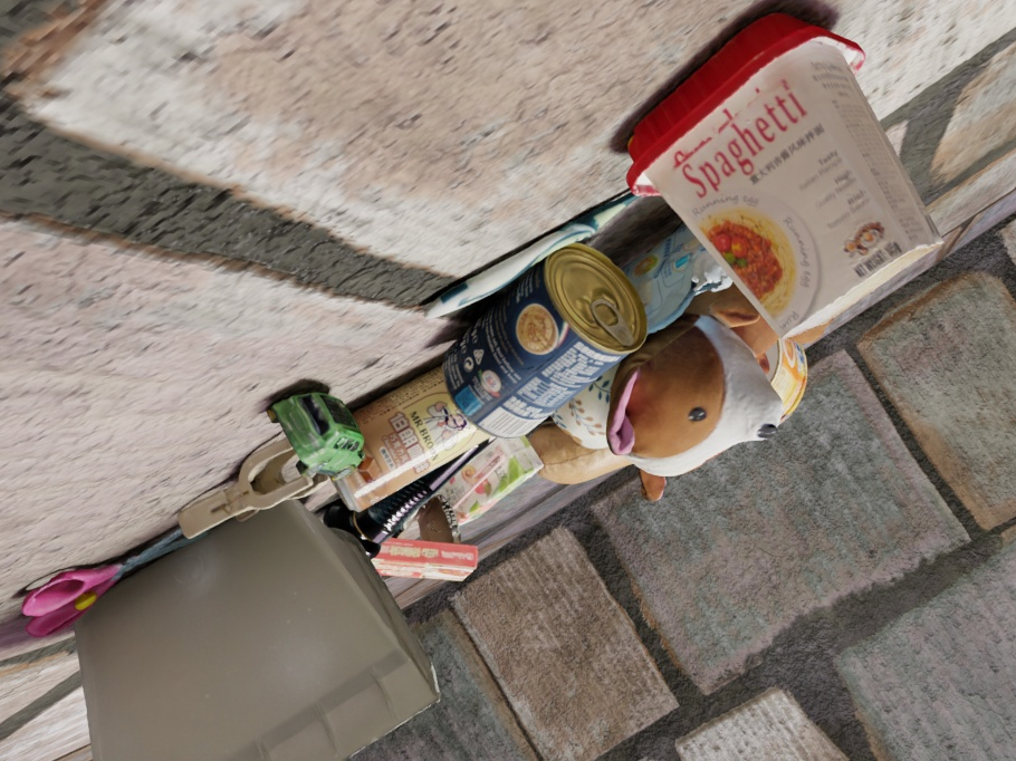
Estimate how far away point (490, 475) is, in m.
1.103
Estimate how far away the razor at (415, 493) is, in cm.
89.3
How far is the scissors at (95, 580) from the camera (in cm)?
64.5
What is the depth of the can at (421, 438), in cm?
66.5
